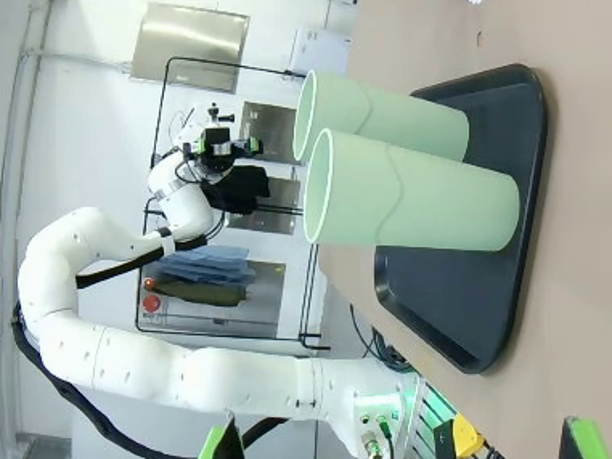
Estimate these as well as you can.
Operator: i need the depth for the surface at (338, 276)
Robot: 95.2cm
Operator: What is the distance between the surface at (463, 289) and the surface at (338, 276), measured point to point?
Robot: 45.0cm
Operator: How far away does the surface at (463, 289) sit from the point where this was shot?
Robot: 51.1cm
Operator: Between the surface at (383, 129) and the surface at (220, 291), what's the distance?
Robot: 383.5cm
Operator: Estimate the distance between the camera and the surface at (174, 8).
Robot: 417.2cm
